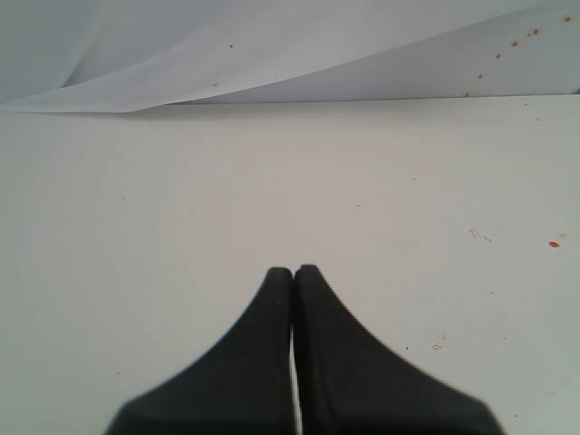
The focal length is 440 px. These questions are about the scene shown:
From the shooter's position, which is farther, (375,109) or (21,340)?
(375,109)

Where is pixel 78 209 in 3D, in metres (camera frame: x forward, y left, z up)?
(0.458, 0.214, -0.013)

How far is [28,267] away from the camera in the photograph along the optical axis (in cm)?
38.8

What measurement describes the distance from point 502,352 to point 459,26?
402 mm

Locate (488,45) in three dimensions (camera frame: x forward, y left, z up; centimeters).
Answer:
(59.8, -26.5, 20.1)

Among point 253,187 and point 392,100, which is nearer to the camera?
point 253,187

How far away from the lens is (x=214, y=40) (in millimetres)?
573

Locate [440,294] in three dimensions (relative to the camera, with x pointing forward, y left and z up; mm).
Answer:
(342, -116, -74)

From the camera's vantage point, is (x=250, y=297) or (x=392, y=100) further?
(x=392, y=100)

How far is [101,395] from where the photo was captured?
11.22 inches

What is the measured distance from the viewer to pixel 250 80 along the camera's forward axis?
599 millimetres

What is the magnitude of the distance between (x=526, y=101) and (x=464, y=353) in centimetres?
46.1

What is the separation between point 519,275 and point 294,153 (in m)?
0.276

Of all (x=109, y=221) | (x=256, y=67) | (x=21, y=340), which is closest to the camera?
(x=21, y=340)

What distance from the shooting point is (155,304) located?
13.59 inches

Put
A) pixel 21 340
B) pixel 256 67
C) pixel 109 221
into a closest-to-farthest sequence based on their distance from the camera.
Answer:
1. pixel 21 340
2. pixel 109 221
3. pixel 256 67

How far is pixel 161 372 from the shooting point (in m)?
0.297

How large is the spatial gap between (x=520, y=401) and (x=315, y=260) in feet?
0.570

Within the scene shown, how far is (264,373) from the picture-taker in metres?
0.071

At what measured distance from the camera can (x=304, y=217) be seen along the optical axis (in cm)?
42.9

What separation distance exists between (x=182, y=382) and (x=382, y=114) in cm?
58.7

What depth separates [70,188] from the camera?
19.44 inches

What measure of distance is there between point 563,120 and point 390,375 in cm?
62.1
